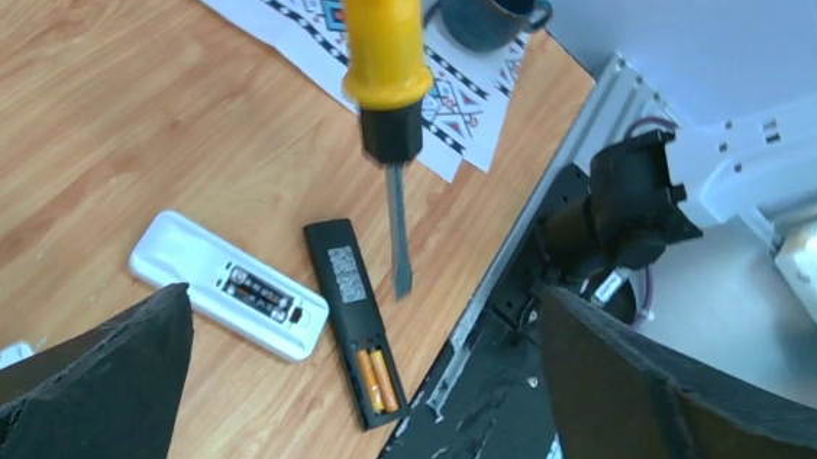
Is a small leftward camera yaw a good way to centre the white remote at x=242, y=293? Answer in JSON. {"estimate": "yes"}
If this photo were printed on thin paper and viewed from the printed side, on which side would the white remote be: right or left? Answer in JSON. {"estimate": "left"}
